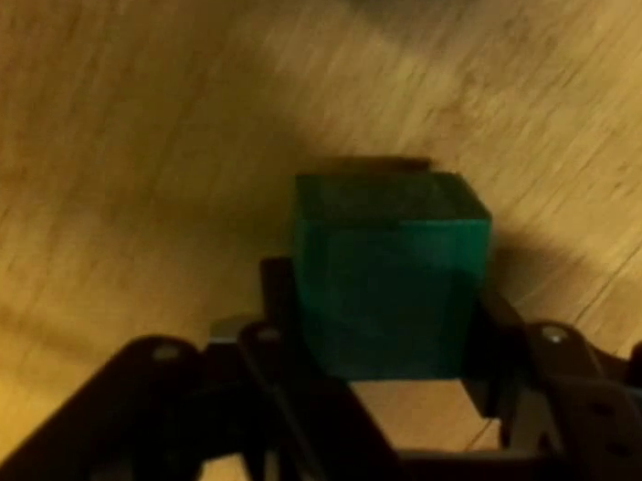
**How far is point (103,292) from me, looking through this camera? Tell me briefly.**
About 15.1 centimeters.

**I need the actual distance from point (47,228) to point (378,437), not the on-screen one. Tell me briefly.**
Close to 9.0 centimeters.

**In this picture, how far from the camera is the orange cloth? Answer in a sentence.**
I can't tell, because I don't see any orange cloth.

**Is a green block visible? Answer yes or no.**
yes

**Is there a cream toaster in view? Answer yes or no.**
no

